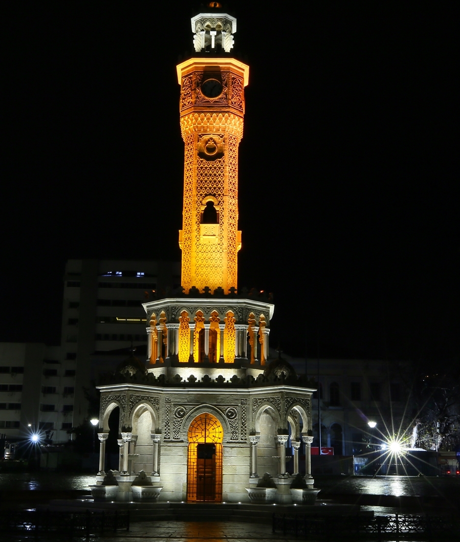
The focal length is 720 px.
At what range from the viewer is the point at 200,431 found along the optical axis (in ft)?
97.7

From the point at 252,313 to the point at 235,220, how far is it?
4.39 meters

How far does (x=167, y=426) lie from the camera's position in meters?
29.1

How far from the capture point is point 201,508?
2702 cm

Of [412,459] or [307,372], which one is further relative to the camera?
[307,372]

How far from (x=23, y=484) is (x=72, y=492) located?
9961 mm

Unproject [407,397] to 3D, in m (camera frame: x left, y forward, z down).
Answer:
(-15.20, 62.08, 10.82)

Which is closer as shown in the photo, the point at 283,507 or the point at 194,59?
the point at 283,507

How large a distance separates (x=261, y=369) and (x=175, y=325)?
4080mm

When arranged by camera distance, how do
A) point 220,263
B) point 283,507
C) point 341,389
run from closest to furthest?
point 283,507 → point 220,263 → point 341,389

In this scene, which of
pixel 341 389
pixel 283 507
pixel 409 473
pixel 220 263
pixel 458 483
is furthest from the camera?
pixel 341 389

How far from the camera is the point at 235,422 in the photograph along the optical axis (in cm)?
2923

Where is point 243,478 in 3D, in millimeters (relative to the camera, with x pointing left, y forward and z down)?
(-528, 28799, 8231)

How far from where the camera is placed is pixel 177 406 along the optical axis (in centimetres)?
2929

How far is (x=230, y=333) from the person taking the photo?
30323 millimetres

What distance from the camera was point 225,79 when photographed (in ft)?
109

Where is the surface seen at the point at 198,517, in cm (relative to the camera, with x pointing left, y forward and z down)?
(114, 2636, 894)

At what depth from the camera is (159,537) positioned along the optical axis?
2052cm

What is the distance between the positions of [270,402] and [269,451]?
7.27 ft

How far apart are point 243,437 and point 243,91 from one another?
1629 centimetres

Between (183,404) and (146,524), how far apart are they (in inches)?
241

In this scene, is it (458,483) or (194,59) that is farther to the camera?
(458,483)

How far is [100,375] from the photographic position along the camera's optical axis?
29516 millimetres
